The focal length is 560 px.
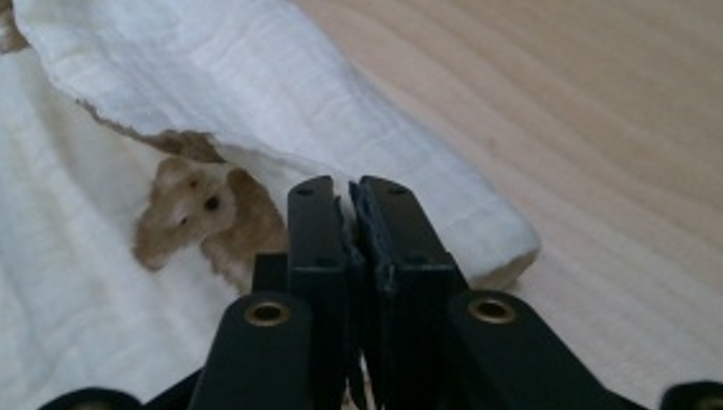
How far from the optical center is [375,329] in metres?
0.080

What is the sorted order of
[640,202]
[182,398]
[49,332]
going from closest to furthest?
[182,398] → [49,332] → [640,202]

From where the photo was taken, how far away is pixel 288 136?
166 mm

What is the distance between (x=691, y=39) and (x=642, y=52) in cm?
1.7

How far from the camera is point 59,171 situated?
173 millimetres

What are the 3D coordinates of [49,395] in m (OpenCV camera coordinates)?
(-0.080, 0.049, 0.136)

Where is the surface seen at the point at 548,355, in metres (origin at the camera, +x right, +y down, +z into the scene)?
(0.020, 0.016, 0.064)

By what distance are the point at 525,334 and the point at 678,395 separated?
1.5cm

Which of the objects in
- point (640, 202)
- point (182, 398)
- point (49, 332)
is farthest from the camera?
point (640, 202)

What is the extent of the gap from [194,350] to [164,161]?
67 millimetres

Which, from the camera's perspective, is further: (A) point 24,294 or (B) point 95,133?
(B) point 95,133

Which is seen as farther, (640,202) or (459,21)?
(459,21)

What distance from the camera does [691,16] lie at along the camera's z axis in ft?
0.659

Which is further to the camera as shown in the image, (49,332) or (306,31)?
(306,31)

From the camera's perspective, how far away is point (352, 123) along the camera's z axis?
6.42 inches

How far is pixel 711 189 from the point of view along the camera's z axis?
0.557 ft

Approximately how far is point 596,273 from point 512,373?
4.28 inches

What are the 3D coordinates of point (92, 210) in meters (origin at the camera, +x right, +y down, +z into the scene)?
(-0.085, 0.002, 0.167)

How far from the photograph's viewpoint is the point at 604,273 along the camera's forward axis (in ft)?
0.520

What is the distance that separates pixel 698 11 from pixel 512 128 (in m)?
0.083

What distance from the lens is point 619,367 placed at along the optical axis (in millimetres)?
147

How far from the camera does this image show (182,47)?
18.8cm
